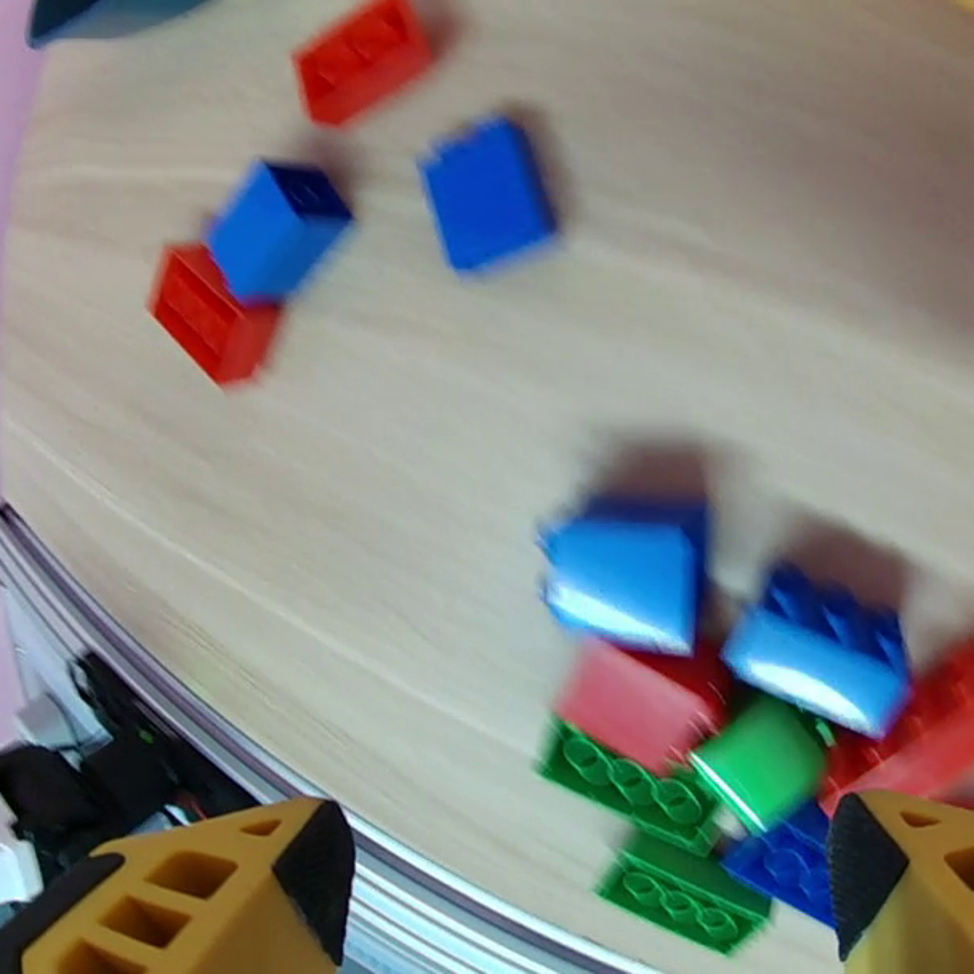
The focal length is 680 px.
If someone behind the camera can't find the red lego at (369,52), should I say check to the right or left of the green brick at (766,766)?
left
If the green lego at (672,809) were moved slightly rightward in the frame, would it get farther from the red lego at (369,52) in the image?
yes
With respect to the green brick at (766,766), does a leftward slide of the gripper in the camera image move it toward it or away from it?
away from it
